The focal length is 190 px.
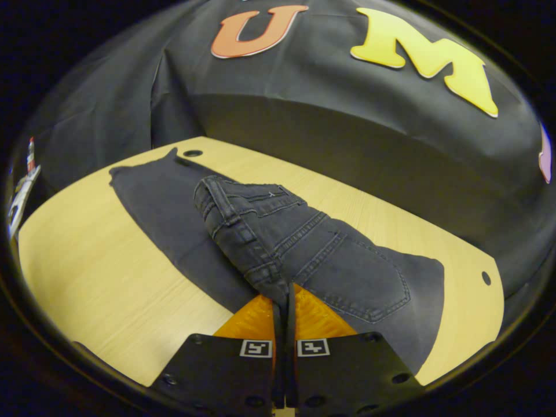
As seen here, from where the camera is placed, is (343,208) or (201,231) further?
(343,208)

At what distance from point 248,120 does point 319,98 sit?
221 millimetres

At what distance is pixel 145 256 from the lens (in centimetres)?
18.7

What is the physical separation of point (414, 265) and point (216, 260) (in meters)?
0.294

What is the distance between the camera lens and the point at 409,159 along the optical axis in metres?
0.331

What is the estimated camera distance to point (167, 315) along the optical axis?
0.133 meters

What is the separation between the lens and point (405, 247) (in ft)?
0.918

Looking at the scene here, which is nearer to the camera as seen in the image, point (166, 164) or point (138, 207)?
point (138, 207)

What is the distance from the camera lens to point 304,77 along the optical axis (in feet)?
1.116

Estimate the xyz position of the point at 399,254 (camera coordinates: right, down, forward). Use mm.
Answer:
(199, 85, 249)

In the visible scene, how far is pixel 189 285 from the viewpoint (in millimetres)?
172

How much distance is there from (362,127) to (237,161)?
0.330m

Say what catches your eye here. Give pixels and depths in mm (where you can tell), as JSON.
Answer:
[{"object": "cuffs", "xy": [142, 174], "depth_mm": 346}, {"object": "wooden table", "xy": [96, 272]}]

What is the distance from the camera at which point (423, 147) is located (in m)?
0.293

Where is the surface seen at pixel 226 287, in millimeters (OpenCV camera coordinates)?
(-53, 92, 170)

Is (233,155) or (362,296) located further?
(233,155)

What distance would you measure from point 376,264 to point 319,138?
355mm

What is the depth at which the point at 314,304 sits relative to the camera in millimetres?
109
